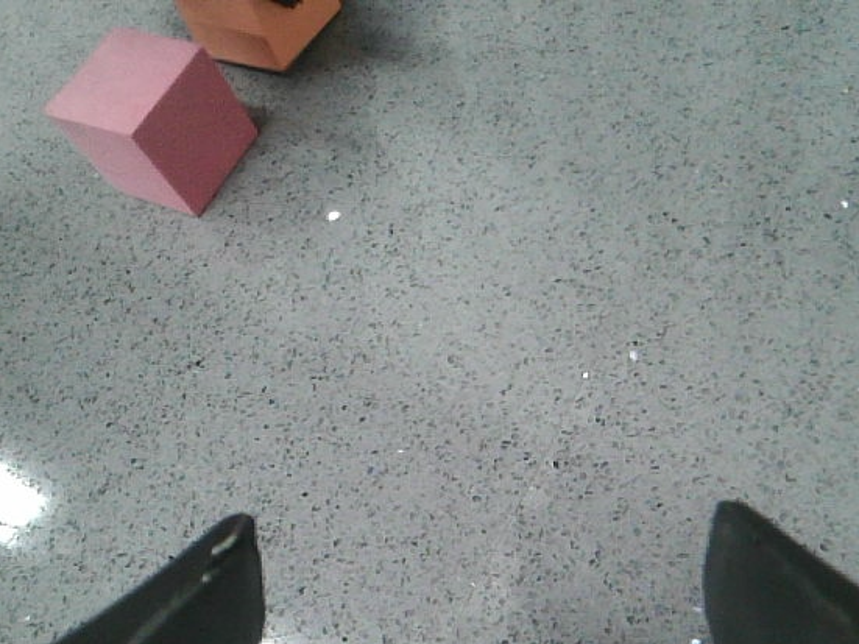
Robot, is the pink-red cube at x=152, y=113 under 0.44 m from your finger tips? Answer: yes
